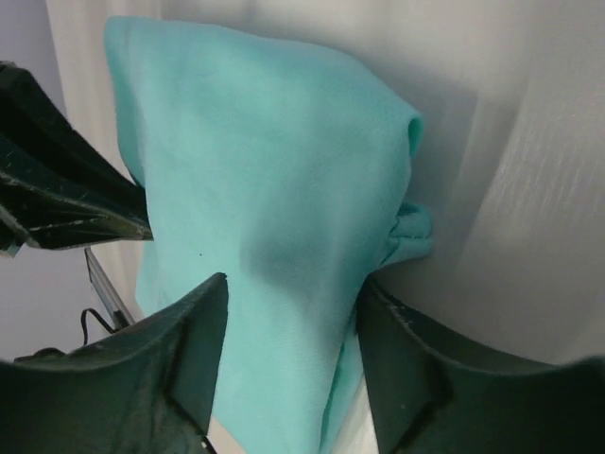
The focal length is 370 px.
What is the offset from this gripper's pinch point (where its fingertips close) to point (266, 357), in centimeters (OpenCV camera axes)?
(-1.3, 3.8, 2.0)

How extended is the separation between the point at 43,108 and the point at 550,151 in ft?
0.853

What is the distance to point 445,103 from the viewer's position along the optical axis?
0.347 feet

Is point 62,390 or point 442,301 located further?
point 442,301

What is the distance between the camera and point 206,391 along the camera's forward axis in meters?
0.110

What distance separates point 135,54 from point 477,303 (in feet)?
0.628

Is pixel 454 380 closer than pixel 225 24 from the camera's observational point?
Yes

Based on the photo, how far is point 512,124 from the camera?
93 millimetres

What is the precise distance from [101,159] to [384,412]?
232 millimetres

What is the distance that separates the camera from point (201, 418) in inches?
4.17

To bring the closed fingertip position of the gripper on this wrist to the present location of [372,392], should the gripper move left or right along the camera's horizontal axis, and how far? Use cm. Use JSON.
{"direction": "right", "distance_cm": 2.6}

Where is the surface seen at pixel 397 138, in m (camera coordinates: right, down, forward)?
(0.025, -0.025, 0.099)

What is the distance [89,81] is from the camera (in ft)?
1.371

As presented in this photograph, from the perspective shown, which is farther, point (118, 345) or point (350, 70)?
point (350, 70)

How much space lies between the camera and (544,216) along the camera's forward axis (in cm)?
9.2

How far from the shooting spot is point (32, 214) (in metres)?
0.232

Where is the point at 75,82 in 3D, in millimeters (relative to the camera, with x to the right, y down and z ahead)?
(-296, -192, 476)

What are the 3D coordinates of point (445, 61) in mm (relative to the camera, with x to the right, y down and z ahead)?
(40, -47, 103)

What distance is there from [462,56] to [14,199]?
0.820ft

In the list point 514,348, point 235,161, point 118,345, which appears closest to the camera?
point 118,345

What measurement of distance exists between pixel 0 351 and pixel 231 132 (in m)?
0.819

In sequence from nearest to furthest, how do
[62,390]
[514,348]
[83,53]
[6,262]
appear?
[62,390] → [514,348] → [83,53] → [6,262]

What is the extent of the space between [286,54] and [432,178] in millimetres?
65

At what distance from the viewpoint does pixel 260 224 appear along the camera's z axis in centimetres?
15.0

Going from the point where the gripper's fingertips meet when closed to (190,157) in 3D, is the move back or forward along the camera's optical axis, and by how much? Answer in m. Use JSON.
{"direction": "forward", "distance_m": 0.028}

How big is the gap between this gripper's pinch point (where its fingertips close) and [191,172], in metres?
0.076

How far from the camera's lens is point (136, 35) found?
0.183m
